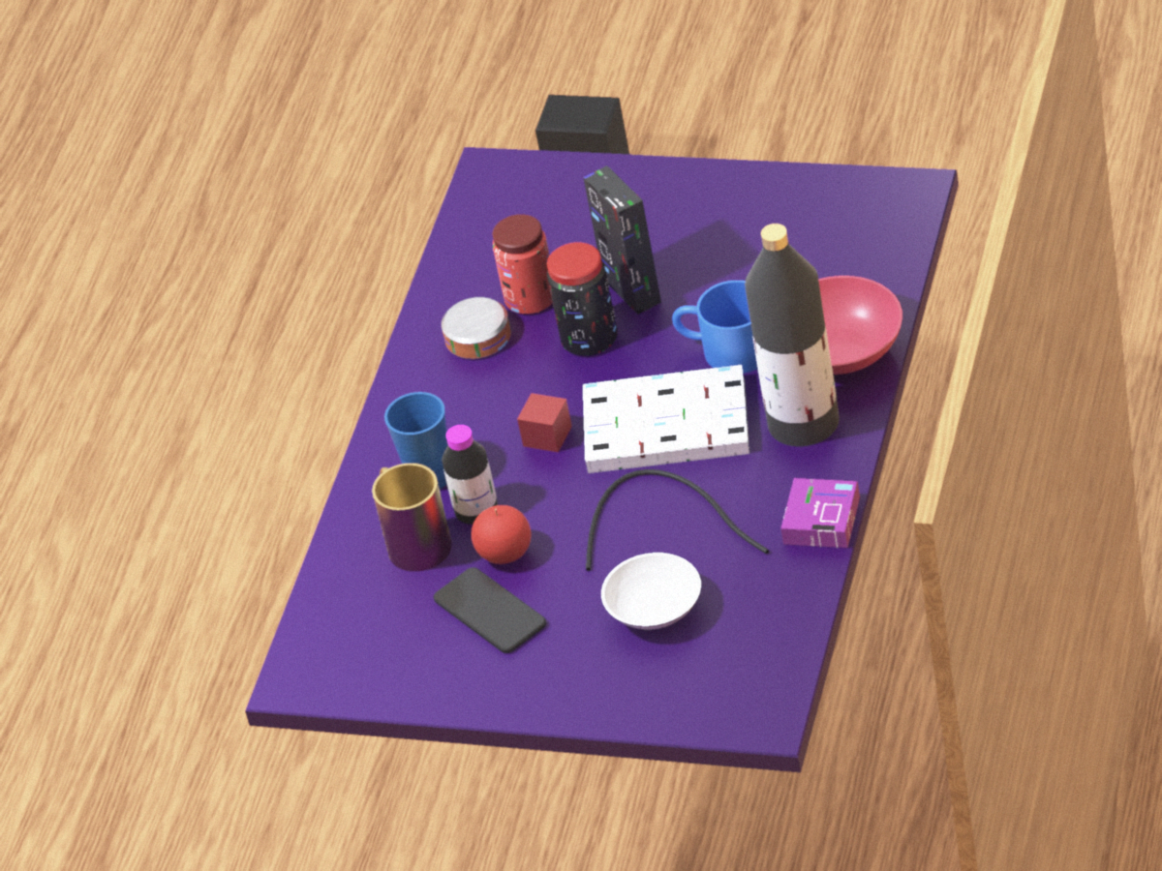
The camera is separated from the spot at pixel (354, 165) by seven hundred twenty centimetres.
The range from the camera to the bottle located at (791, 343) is five hundred twenty centimetres.
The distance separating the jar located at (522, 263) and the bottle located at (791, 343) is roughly forty-five centimetres.
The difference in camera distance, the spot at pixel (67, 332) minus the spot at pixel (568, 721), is one hundred ninety-six centimetres.
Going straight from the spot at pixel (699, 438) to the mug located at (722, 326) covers twenty-two centimetres.
